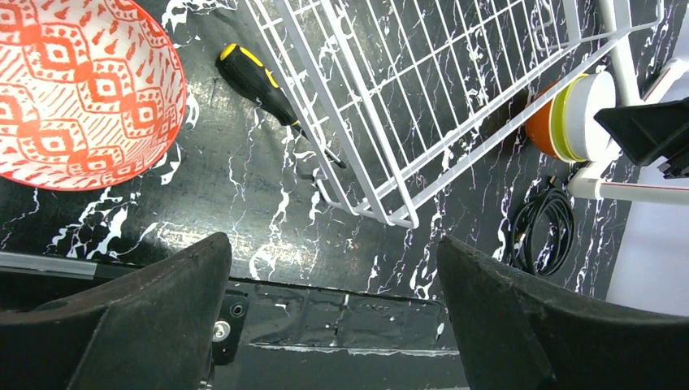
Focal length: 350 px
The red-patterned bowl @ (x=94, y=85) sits 20.1 cm from the gripper's fingertips.
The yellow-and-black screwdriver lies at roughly 28.8 cm from the camera.
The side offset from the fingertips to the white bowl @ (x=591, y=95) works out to 30.4 cm right.
